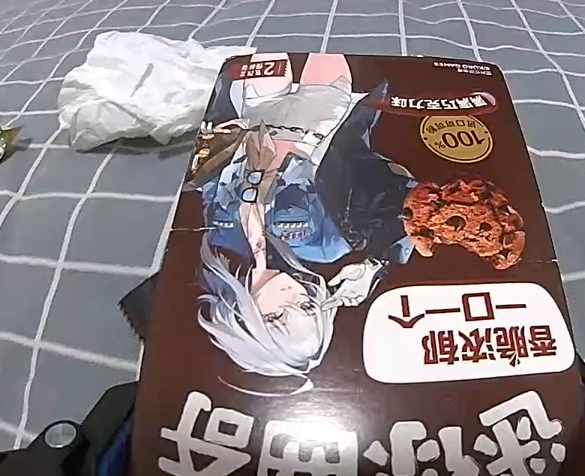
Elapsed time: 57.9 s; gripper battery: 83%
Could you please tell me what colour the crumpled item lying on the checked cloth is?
The crumpled item is white.
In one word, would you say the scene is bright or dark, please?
Bright
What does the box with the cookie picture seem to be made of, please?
Printed cardboard
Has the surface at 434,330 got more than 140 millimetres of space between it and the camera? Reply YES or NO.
NO
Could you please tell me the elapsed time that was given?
The elapsed time is 57.9 s.
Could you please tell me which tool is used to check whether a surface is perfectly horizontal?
A spirit level
